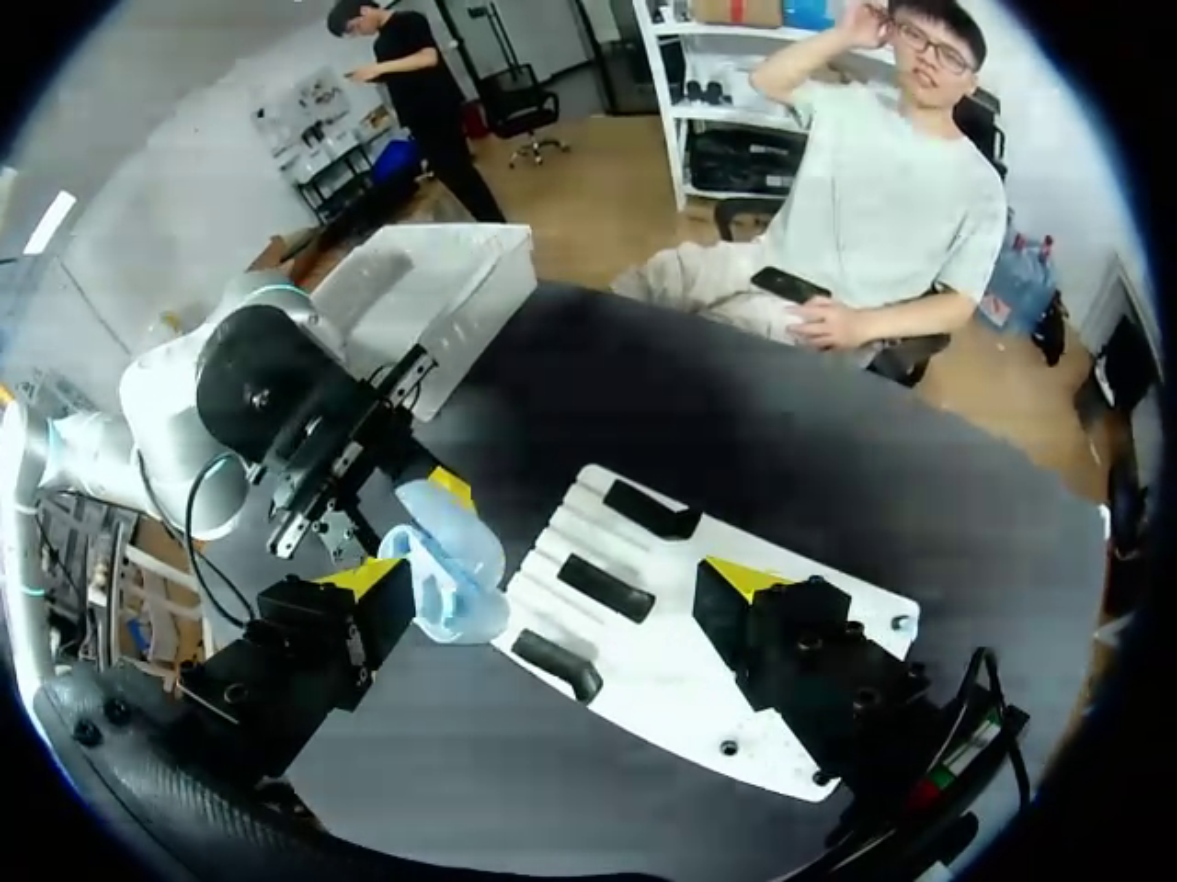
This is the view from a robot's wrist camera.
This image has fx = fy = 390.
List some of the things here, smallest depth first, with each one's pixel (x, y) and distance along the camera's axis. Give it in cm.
- white plastic board: [664, 682]; 21.0 cm
- white plastic bin: [445, 289]; 50.9 cm
- white shelf: [681, 111]; 120.4 cm

